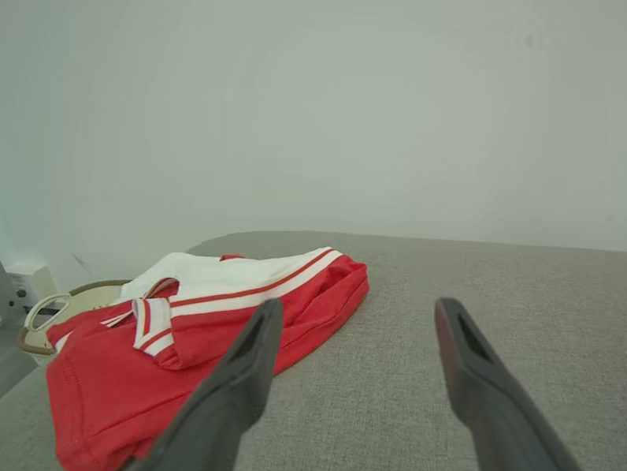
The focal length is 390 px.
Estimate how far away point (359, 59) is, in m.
0.54
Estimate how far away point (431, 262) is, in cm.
40.2
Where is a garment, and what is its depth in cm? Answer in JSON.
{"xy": [144, 345], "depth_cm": 23.4}
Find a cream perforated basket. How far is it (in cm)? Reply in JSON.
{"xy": [91, 297], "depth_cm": 73.9}
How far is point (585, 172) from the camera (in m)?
0.56
